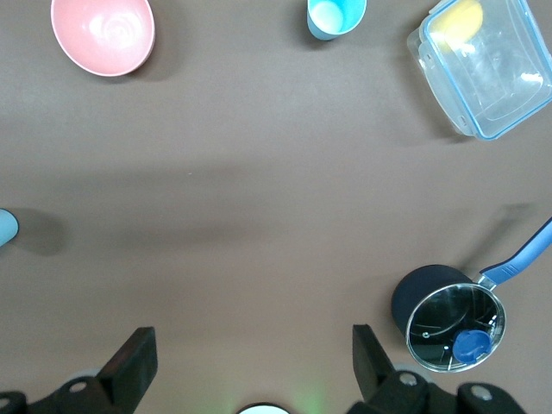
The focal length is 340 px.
Q: Camera-to-point x=348, y=206 range? Roughly is fine.
A: 59 cm
Q: distance from point x=348, y=206 to point x=525, y=217? Roughly is fine.
A: 33 cm
Q: the depth at point x=392, y=254? Roughly is fine.
A: 61 cm
Q: Tell me how far it is between point x=210, y=89 and point x=392, y=254. Roughly is fine.
A: 43 cm
Q: How much more distant from the viewpoint is point x=531, y=299 than point x=210, y=89? Roughly is fine.
A: 12 cm
Q: Camera-to-point x=141, y=294 range? Roughly is fine.
A: 61 cm
Q: distance camera point x=520, y=361
Roughly is fine.
A: 68 cm
